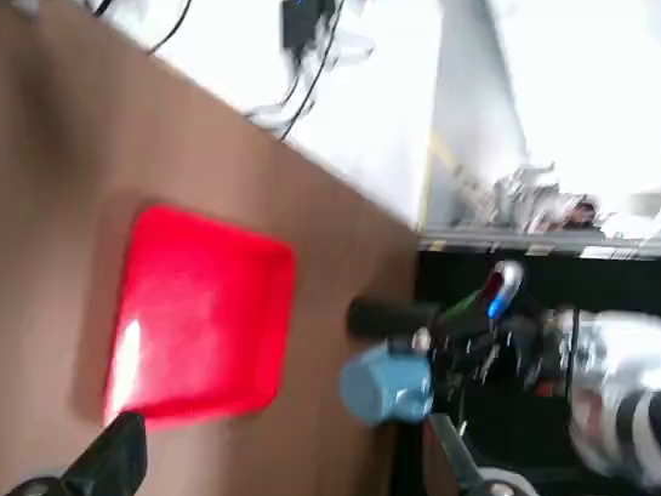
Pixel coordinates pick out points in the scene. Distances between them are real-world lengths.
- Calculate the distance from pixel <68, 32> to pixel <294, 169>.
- approximately 0.421 m
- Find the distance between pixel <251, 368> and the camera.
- approximately 0.749 m
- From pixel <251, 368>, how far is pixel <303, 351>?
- approximately 0.158 m
